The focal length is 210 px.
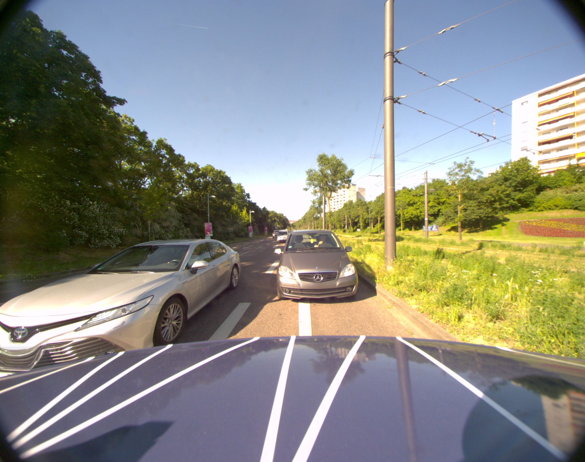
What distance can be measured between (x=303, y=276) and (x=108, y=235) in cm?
1754

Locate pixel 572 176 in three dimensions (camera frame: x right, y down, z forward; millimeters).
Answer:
(49670, -10212, 36639)

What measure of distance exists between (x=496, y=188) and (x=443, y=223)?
9.86m

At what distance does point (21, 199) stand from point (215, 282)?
51.3ft

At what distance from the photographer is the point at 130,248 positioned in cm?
1669

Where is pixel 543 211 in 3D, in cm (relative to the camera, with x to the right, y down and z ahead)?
(4121, -357, 3393)

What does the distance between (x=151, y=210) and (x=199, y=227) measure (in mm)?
10719

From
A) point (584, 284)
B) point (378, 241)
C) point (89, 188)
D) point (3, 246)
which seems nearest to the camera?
point (584, 284)

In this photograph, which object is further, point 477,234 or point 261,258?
point 477,234

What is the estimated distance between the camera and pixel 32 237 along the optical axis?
466 inches

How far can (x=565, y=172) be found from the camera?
1415 inches

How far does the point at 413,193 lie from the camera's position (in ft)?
161

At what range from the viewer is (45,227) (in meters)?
12.1

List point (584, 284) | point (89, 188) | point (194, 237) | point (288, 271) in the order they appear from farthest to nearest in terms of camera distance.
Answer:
point (194, 237) > point (89, 188) > point (584, 284) > point (288, 271)

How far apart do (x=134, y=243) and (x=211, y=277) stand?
17198 millimetres

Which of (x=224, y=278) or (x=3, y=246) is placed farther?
(x=3, y=246)

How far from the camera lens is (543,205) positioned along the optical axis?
3370cm

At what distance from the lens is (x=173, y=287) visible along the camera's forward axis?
10.4 ft

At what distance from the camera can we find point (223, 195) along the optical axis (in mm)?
29266

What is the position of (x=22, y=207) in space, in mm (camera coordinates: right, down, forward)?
(-15749, -1496, 11918)

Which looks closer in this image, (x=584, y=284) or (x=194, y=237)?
(x=584, y=284)

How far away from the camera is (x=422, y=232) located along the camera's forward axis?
151ft

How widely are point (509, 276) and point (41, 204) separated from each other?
21.6 m
